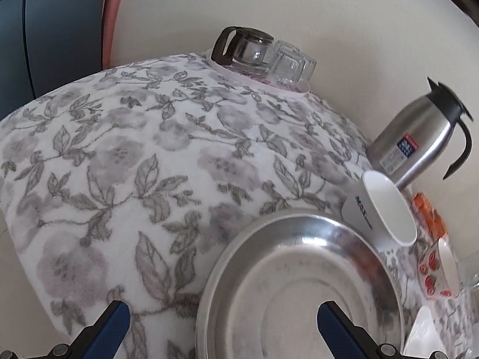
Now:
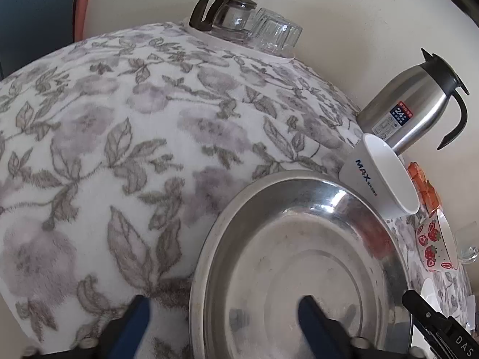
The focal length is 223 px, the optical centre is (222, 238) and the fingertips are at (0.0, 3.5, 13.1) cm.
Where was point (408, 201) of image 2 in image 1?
[404, 234]
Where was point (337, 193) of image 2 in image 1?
[335, 228]
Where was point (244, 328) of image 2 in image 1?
[242, 338]
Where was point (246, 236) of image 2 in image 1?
[250, 263]
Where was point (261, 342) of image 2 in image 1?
[256, 352]
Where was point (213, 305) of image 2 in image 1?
[217, 318]
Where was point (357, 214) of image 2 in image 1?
[354, 246]
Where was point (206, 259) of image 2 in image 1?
[213, 280]
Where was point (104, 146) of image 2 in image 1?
[134, 178]
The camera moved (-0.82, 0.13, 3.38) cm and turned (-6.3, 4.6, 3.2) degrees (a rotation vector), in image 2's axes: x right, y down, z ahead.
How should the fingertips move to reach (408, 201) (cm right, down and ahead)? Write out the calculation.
Match in image 1: (404, 234)
Lens distortion: too large to triangulate
Depth ~ 20.7 cm
Right of the camera ~ 24.0 cm
Down from the camera ~ -4.8 cm
From the fingertips = (right, down, depth) - fingertips = (24.0, -4.8, 20.7) - (0.0, 3.5, 13.1) = (24.0, -8.3, 7.6) cm
Would the fingertips close on that exact spot? no
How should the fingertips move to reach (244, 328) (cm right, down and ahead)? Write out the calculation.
Match in image 1: (242, 338)
Lens distortion: too large to triangulate
Depth ~ 14.3 cm
Right of the camera ~ 1.6 cm
Down from the camera ~ 6.1 cm
From the fingertips = (right, down, depth) - fingertips = (1.6, 6.1, 14.3) - (0.0, 3.5, 13.1) = (1.6, 2.6, 1.2) cm
Would the fingertips close on that exact spot? no
